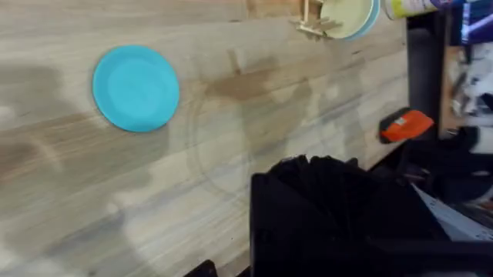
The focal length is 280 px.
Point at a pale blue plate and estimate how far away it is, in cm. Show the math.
Location: (135, 88)
Opposite edges: (92, 88), (179, 88)
Span in pixels = 179 - 92 = 87 px
True span ≈ 11.3 cm
Depth = focal length * true span / span in pixels = 280 * 11.3 / 87 = 36.4 cm
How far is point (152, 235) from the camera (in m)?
0.41
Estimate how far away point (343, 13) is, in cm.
57.8
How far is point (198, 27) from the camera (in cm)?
43.7
